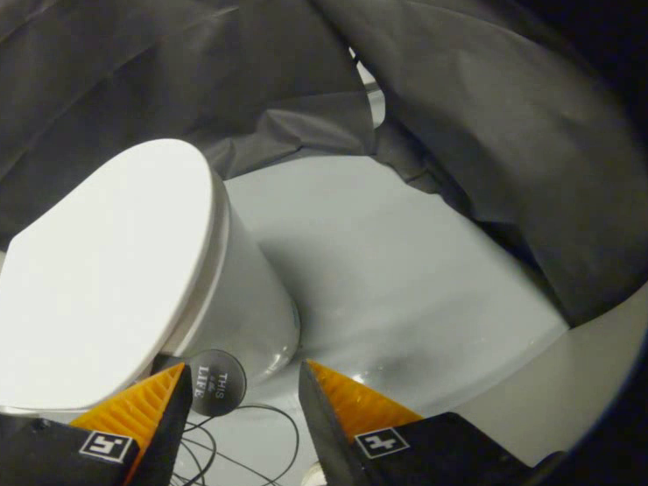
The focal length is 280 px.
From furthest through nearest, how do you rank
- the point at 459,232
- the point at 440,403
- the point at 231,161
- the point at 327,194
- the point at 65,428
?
the point at 231,161, the point at 327,194, the point at 459,232, the point at 440,403, the point at 65,428

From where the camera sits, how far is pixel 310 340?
548mm

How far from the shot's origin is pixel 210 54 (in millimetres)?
622

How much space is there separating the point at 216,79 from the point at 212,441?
44.85 inches

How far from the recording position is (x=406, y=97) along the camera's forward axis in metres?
0.496

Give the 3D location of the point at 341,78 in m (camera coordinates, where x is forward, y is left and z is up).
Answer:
(0.678, -0.088, 0.535)

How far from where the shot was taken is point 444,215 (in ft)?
2.145

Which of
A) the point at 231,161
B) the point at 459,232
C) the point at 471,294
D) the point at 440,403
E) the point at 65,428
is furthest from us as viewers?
the point at 231,161

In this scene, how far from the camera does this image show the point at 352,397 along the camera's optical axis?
109 mm

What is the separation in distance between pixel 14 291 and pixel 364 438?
18.38 inches

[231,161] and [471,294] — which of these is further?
[231,161]

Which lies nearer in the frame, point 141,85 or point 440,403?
point 440,403

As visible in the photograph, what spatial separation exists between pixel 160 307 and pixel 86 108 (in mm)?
877

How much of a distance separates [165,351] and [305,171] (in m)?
0.792

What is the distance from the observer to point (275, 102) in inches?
31.05

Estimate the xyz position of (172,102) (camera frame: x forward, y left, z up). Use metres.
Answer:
(0.712, 0.451, 0.546)

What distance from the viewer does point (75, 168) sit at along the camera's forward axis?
2.135ft

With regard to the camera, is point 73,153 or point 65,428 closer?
point 65,428

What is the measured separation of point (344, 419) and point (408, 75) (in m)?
0.590

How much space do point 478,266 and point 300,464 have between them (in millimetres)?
586

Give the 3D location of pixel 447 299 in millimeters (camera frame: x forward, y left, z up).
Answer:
(535, -265, -124)

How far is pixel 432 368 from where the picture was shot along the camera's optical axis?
1.504ft

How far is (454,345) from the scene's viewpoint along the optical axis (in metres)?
0.475
